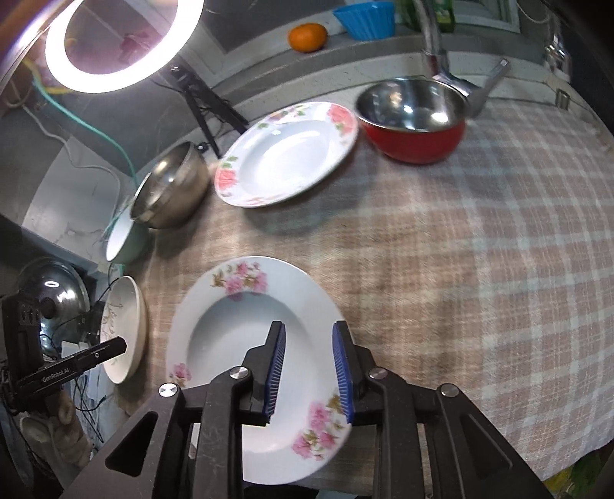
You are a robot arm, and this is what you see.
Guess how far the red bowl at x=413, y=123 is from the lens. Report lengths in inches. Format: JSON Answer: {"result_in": 8.1}
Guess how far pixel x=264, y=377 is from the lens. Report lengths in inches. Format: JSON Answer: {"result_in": 3.1}
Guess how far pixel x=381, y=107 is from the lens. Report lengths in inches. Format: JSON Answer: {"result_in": 7.9}
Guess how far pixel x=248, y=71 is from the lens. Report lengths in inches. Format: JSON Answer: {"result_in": 14.7}
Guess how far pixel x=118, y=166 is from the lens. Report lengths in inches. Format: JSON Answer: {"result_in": 19.7}
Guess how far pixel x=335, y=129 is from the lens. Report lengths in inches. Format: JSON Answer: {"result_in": 9.4}
